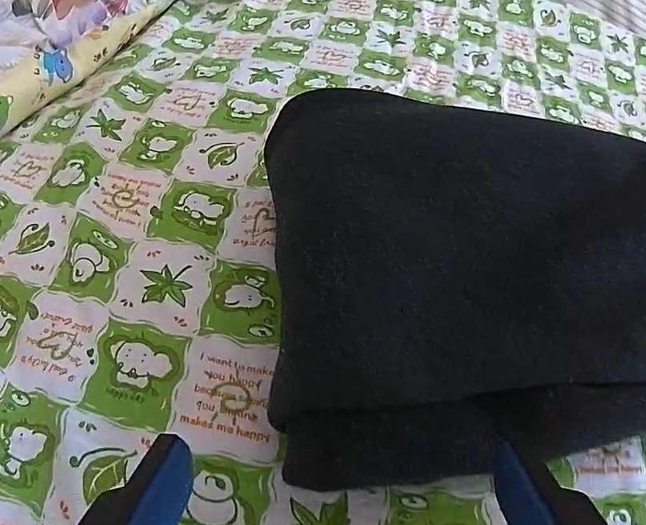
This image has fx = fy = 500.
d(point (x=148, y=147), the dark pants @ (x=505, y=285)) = 22.1 cm
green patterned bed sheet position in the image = (x=32, y=349)
